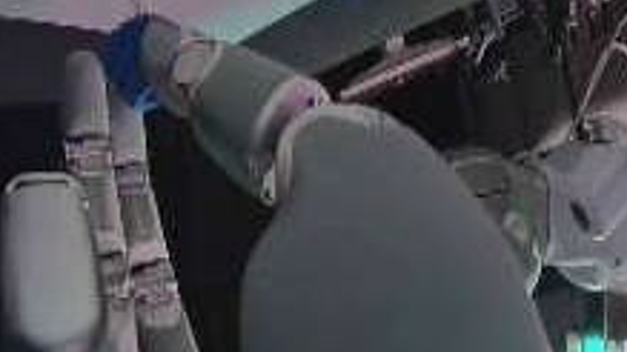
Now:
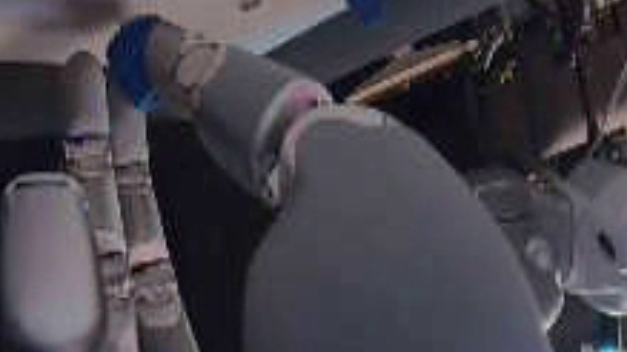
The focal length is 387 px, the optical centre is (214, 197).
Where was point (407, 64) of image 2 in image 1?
[401, 59]
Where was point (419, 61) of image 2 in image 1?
[412, 57]
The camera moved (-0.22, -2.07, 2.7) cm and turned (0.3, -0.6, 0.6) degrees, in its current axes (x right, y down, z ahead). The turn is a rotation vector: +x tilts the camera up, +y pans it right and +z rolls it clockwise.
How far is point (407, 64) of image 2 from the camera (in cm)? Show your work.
In image 1: (401, 59)
Lens distortion: too large to triangulate
Depth by eye ~ 138.5 cm
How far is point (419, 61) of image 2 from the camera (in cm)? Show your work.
In image 1: (412, 57)
Lens distortion: too large to triangulate
Depth by eye ~ 135.6 cm
